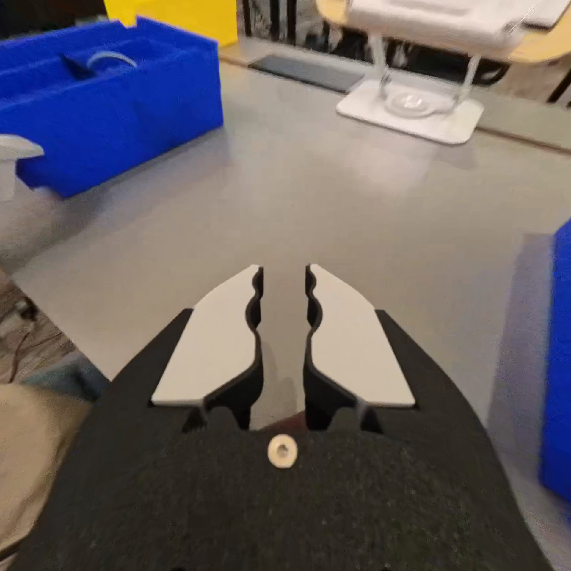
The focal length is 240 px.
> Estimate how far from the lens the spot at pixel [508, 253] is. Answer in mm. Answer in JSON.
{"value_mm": 257}
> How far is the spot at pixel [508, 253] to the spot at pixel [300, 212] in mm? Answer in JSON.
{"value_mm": 230}
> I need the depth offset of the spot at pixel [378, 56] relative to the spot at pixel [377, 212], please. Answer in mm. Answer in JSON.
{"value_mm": 97}
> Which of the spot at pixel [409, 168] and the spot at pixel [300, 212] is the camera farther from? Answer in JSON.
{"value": "spot at pixel [409, 168]"}
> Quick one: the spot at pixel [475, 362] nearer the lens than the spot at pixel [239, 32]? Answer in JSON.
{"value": true}
